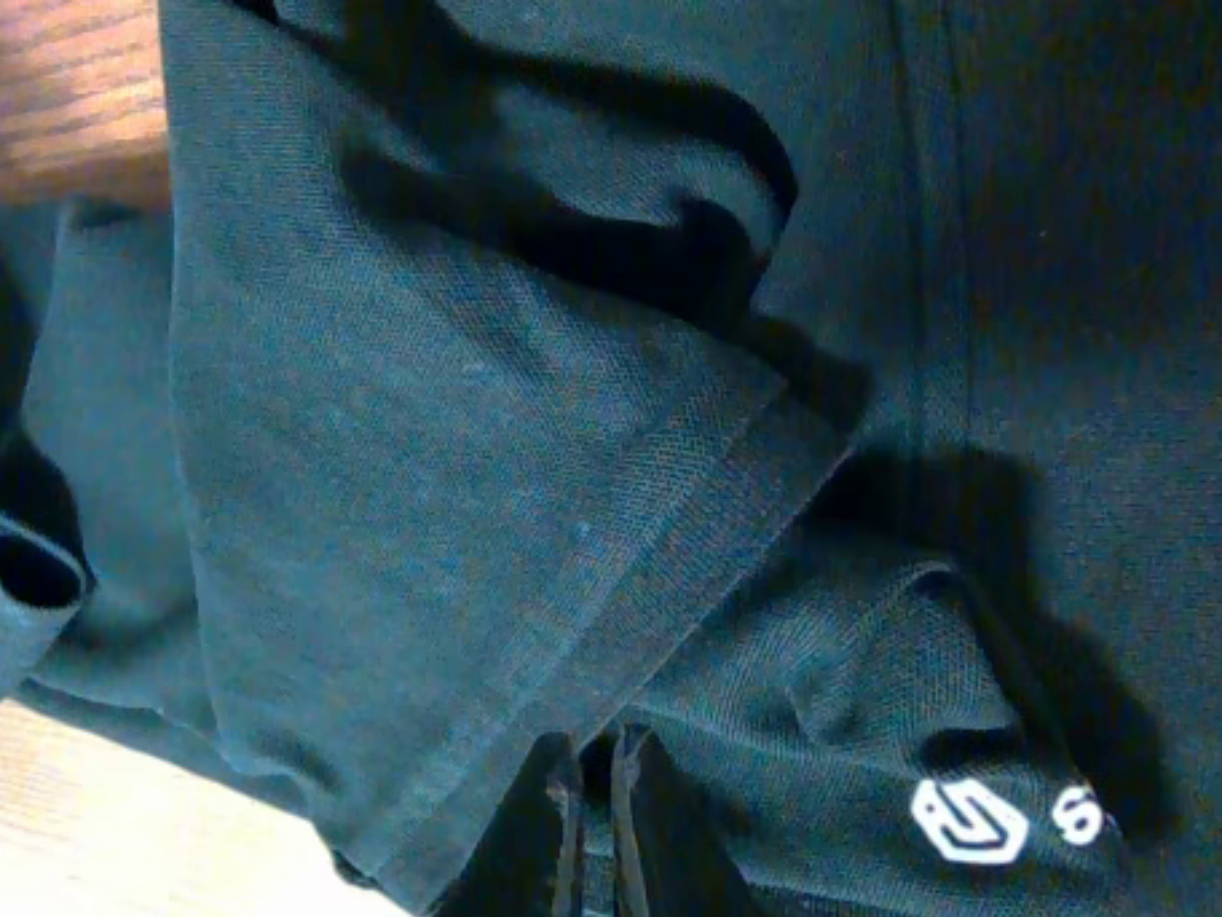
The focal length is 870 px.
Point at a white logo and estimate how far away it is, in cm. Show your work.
Location: (976, 827)
Opposite edges: (917, 823), (1027, 823)
Size in pixels = 1027 - 917 = 110 px
True size ≈ 1.7 cm
Distance = focal length × true size / size in pixels = 870 × 1.7 / 110 = 13.4 cm
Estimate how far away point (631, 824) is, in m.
0.073
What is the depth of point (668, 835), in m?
0.071
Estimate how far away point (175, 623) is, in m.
0.219
